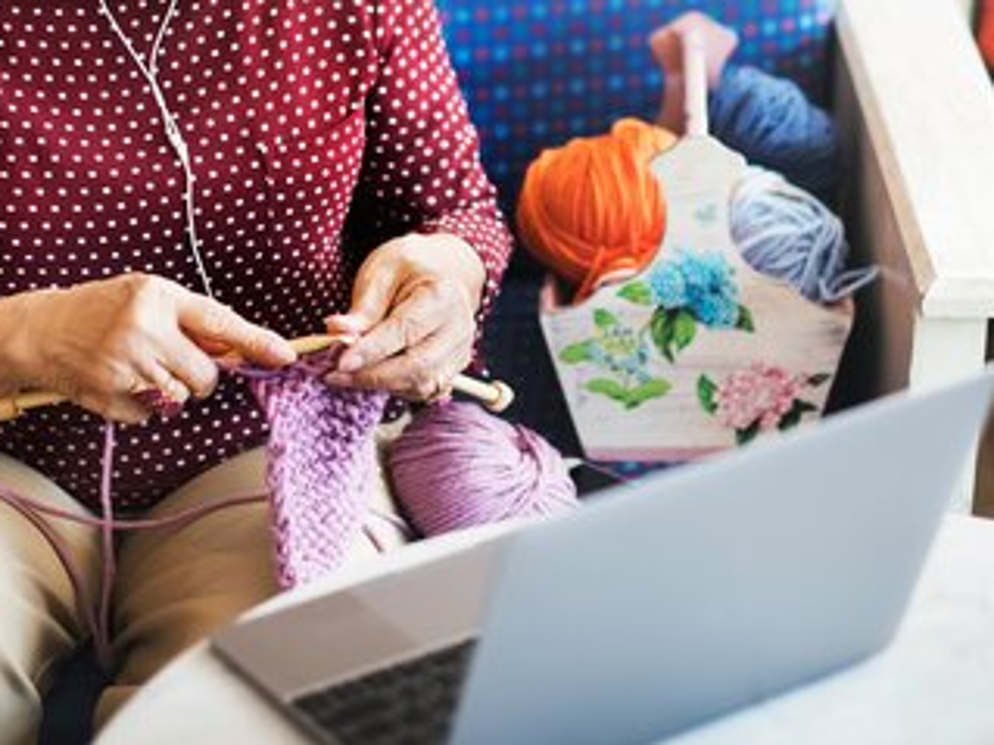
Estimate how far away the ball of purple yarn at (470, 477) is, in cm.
158.1
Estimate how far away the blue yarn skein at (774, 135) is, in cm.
184.6
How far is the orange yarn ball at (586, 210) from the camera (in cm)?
174.6
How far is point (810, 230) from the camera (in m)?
1.735
